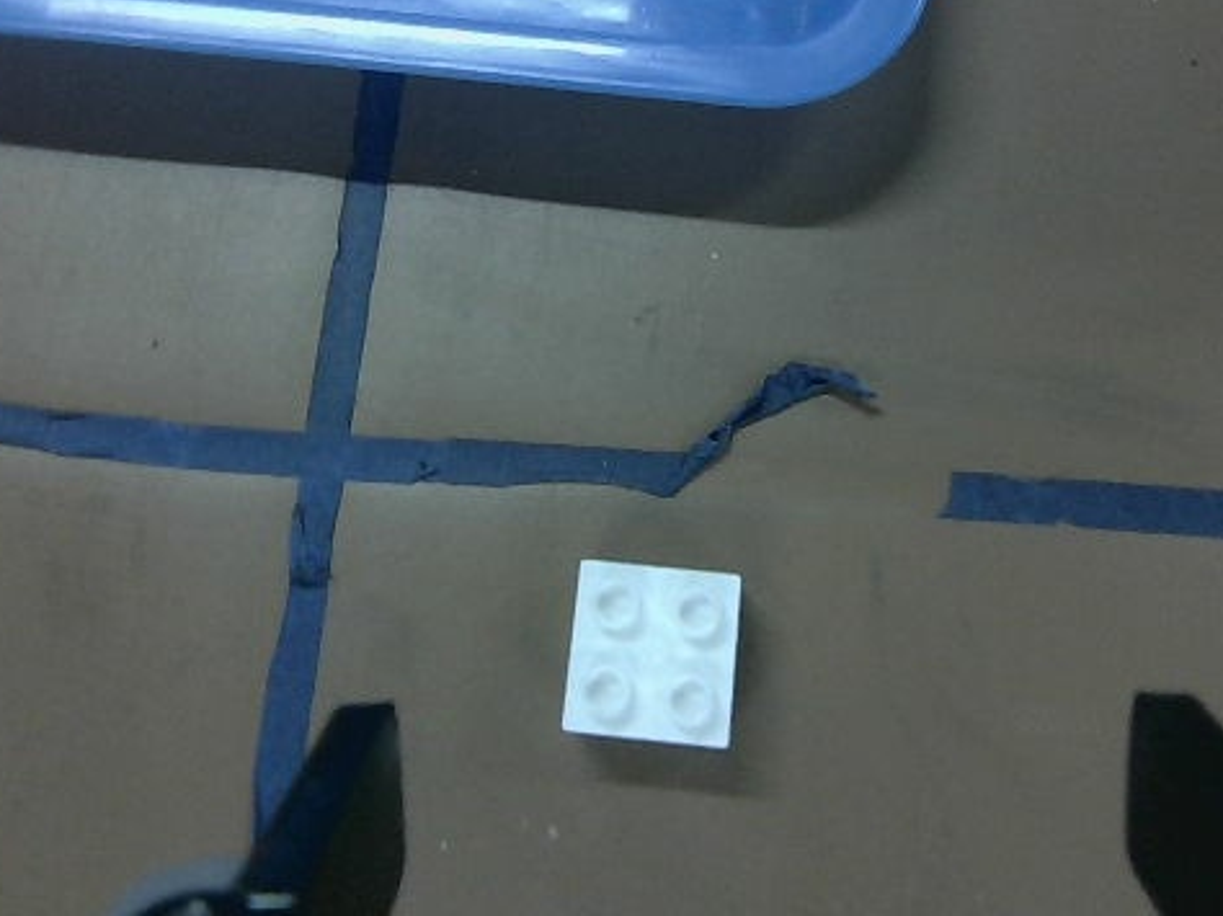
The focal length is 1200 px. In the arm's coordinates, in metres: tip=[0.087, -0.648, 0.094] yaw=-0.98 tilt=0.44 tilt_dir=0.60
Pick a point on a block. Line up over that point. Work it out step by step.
Block: pixel (654, 630)
Going straight down, the gripper lands at: (737, 723)
Offset right in the picture ≈ -0.015 m
Offset up in the picture ≈ 0.016 m
Picture right, in the arm's axes = (cos(yaw), sin(yaw)) = (cos(-0.98), sin(-0.98)) = (0.557, -0.830)
Picture up, in the arm's axes = (-sin(yaw), cos(yaw)) = (0.830, 0.557)
Move = offset right × picture right + offset up × picture up = -0.015 × (0.557, -0.830) + 0.016 × (0.830, 0.557) = (0.005, 0.021) m
Goal = tip + move = (0.087, -0.648) + (0.005, 0.021) = (0.092, -0.627) m
Distance to move = √(0.005² + 0.021²) = 0.022 m
Already lined up (within 0.02 m)? 0.022 ≥ 0.02, so no
